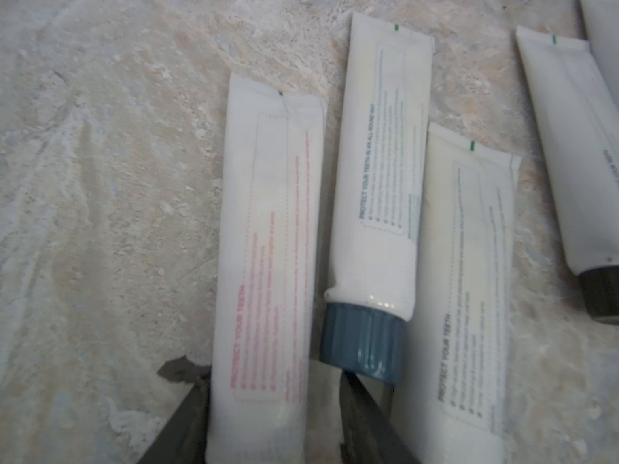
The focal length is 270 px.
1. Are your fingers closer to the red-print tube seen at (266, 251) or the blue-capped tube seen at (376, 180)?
the red-print tube
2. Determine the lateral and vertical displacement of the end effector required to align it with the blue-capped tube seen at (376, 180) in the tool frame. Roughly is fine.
4 cm to the right, then 5 cm up
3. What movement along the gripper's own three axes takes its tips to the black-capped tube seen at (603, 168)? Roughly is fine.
15 cm to the right, then 5 cm up, then 6 cm forward
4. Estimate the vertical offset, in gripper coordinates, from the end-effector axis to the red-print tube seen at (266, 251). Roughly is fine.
4 cm up
